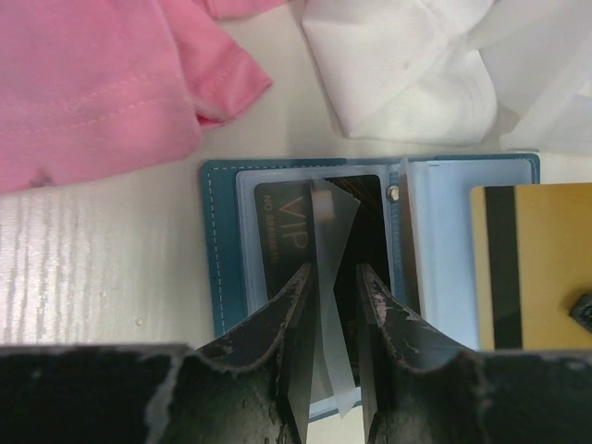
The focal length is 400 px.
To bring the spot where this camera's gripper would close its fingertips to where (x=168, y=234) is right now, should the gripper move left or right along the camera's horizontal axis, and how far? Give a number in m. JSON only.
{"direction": "left", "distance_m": 0.058}

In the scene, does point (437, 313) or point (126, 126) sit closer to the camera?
point (126, 126)

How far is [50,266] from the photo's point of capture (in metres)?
0.132

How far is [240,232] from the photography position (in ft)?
0.479

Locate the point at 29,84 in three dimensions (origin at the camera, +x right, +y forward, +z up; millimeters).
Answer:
(-60, 96, 31)

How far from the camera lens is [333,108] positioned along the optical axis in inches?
6.30

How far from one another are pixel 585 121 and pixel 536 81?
3.2cm

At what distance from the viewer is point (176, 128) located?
4.35 inches

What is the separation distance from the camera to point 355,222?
6.27 inches

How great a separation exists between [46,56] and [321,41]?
95 millimetres

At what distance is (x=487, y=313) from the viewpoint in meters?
0.159

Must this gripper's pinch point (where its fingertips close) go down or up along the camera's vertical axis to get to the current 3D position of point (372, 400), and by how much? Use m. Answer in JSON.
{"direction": "down", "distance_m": 0.024}

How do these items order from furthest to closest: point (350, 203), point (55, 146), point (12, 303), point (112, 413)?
point (350, 203) → point (12, 303) → point (55, 146) → point (112, 413)

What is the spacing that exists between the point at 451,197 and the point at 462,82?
0.053m

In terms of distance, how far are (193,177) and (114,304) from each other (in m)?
0.050

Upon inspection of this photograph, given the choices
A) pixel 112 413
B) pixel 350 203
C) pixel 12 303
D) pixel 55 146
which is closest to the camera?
pixel 112 413

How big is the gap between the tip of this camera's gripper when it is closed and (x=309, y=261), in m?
0.011

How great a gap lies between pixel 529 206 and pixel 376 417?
10.2 cm

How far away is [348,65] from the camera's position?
0.155 metres

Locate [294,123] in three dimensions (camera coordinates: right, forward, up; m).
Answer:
(0.000, 0.157, 0.038)

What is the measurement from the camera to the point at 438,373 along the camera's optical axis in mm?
38

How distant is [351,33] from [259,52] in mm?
37

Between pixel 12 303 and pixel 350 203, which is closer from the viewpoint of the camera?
pixel 12 303

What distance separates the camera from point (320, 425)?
16.2 centimetres

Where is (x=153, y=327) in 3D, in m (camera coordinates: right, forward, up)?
(-0.048, 0.142, -0.036)

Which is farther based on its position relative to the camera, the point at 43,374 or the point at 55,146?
the point at 55,146

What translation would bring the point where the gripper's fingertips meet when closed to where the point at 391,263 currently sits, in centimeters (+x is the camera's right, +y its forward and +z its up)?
(2.6, 1.8, 0.2)
